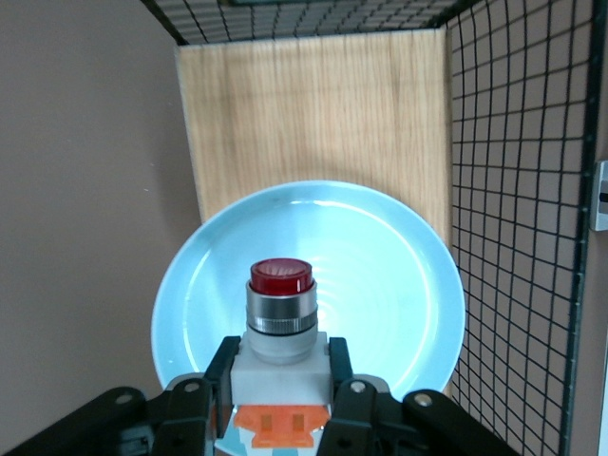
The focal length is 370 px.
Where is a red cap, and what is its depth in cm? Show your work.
Position in the image: (275, 275)
Endpoints: (251, 276), (312, 276)
Apparent size = 312 - 251 = 61 px
True size ≈ 2.3 cm
Distance = focal length * true size / apparent size = 370 * 2.3 / 61 = 14.0 cm
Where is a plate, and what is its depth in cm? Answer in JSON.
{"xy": [385, 271], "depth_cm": 22.9}
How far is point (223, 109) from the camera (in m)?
0.199
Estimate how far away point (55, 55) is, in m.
0.320
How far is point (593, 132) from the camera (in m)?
0.132
